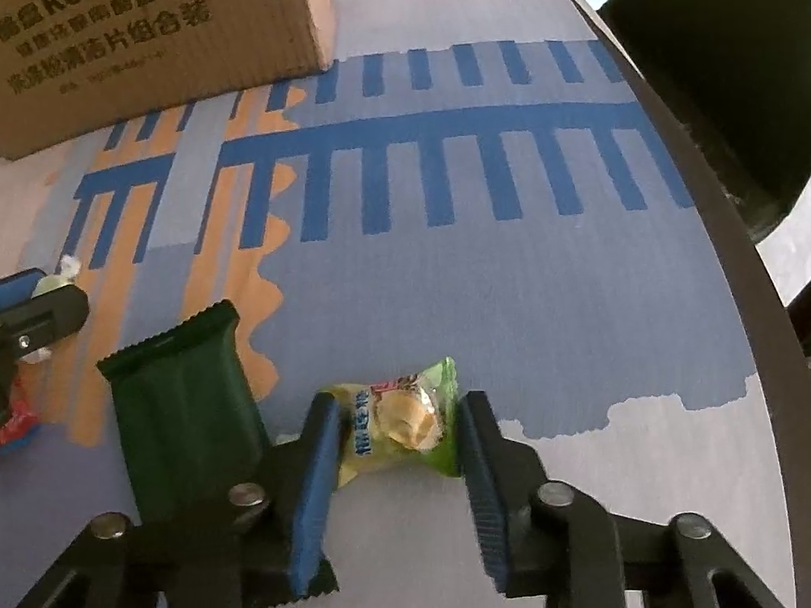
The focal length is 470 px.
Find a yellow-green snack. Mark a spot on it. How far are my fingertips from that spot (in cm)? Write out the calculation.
Where the fingertips would meet: pixel (403, 408), depth ≈ 12.9 cm
Yellow-green snack: pixel (398, 419), depth ≈ 9.9 cm
Forward = object depth - fingertip depth = 9.9 - 12.9 = -3.0 cm
Right of the fingertips ≈ -0.1 cm
Down from the fingertips ≈ -0.6 cm
Straight-line distance = √(forward² + right² + down²) = √((-3.0)² + (-0.1)² + (-0.6)²) = 3.1 cm
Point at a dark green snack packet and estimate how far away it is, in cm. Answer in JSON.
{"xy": [191, 423], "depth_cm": 12.0}
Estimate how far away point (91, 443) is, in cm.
13.0
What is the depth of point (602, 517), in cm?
6.3
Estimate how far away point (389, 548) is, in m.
0.11
